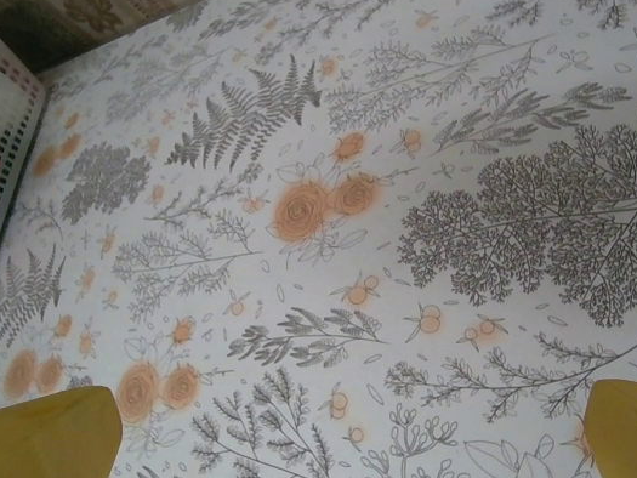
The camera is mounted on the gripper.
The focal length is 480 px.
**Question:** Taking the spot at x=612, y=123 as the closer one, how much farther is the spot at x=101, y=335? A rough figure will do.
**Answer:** 6 in.

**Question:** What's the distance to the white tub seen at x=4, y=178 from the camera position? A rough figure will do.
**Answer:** The white tub seen at x=4, y=178 sits about 21 in away.

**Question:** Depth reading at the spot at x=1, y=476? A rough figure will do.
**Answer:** 3 in, roughly.

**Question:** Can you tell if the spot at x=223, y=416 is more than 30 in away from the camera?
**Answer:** nope

